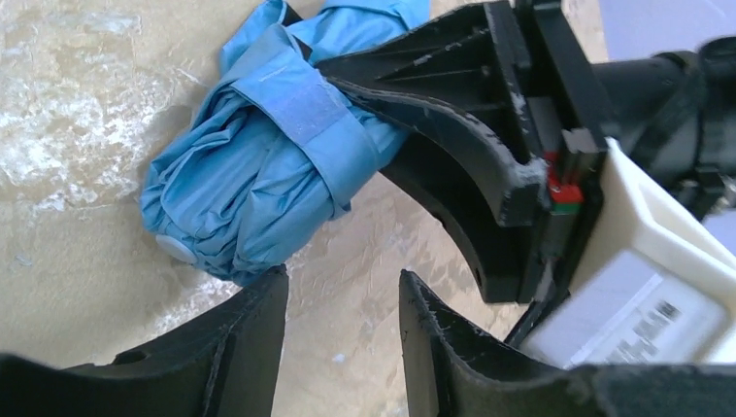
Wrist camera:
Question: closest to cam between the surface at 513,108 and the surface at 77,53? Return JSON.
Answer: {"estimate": "surface at 513,108"}

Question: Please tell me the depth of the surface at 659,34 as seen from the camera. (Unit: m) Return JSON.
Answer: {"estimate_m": 0.507}

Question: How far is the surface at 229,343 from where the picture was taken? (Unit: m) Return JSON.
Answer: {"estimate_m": 0.081}

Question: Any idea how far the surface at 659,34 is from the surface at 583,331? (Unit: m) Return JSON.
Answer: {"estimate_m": 0.577}

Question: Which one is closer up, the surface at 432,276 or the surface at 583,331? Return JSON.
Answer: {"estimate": "surface at 583,331"}

